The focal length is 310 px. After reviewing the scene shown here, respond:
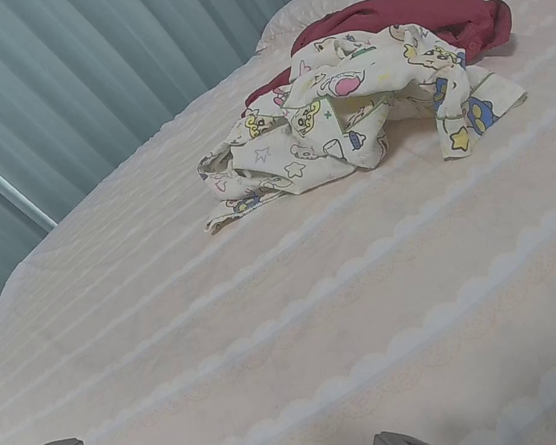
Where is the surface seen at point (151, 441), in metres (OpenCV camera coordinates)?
(-0.106, 0.188, 0.214)

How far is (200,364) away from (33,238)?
5.573 ft

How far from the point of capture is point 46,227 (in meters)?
1.397

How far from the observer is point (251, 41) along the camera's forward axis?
1.457 m

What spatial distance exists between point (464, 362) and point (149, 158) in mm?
941

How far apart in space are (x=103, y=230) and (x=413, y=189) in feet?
2.244

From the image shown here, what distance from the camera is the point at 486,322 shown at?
17.4 cm

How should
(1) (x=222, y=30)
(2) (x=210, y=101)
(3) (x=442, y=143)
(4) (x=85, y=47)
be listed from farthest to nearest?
(1) (x=222, y=30), (4) (x=85, y=47), (2) (x=210, y=101), (3) (x=442, y=143)

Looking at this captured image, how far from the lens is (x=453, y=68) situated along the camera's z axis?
0.805 feet

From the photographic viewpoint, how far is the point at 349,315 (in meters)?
0.225

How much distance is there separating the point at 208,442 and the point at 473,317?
0.680 feet

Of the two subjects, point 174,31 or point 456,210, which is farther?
point 174,31

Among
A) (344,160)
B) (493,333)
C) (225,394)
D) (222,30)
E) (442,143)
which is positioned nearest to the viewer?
(493,333)

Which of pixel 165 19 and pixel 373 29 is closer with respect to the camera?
pixel 373 29

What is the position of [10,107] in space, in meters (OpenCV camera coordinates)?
(-1.187, -0.599, 1.115)

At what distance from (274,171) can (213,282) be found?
0.143m

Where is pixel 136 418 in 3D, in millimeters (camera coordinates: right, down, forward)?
(-131, 184, 239)

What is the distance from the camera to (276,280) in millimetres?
287

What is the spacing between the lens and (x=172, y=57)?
134.4cm

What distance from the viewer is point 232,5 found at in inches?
53.37

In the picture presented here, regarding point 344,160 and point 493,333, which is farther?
point 344,160

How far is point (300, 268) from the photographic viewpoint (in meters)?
0.283

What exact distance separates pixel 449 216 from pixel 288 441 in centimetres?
20.7
